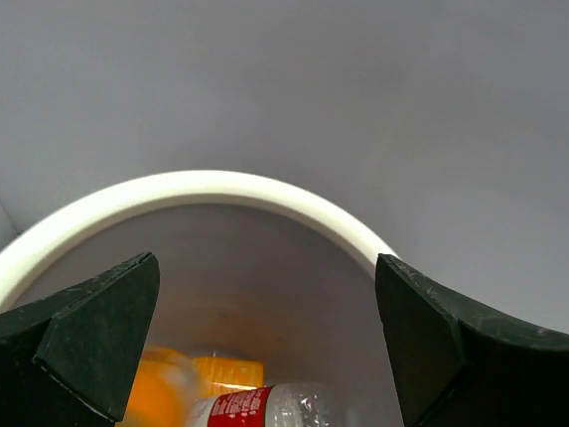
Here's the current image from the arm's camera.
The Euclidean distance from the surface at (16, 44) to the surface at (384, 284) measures 326 mm.
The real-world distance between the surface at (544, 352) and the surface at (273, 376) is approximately 375 mm.
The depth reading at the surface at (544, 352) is 53 mm.
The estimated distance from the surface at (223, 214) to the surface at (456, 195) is 159 mm.
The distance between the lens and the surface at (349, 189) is 294 mm.
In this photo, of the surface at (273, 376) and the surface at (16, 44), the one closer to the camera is the surface at (16, 44).
